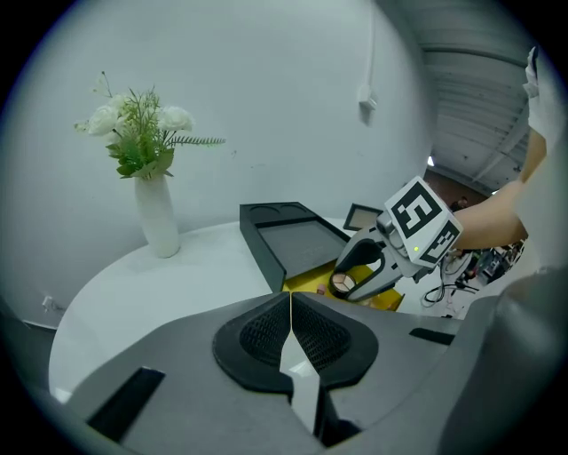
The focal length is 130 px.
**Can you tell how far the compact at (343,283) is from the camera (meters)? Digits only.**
0.22

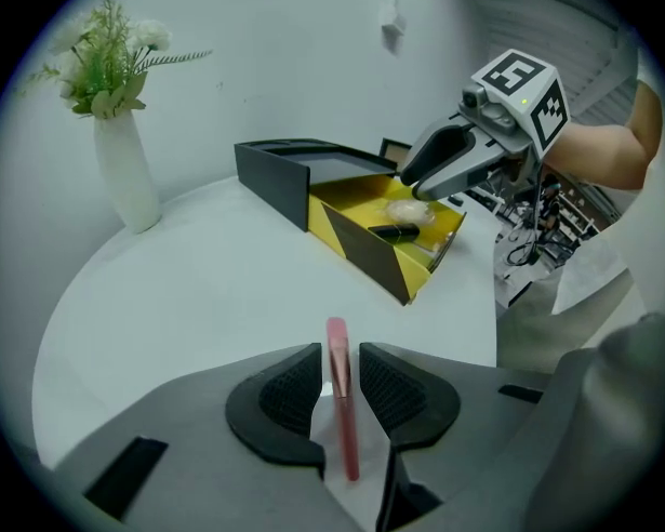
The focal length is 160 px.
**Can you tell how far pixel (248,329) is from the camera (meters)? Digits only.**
0.11

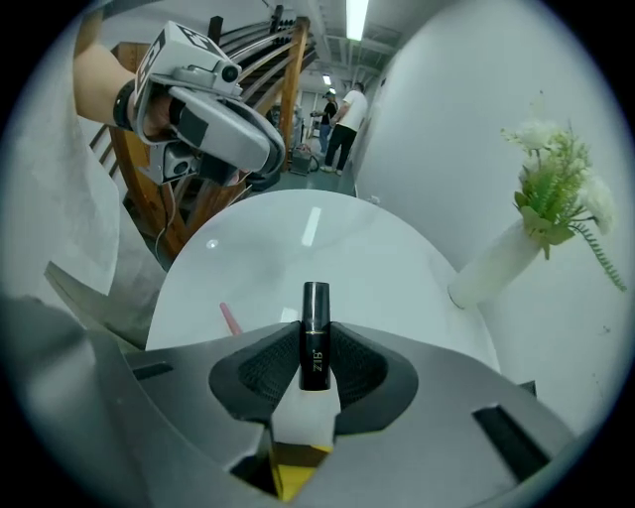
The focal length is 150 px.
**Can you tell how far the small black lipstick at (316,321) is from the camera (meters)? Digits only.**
0.11

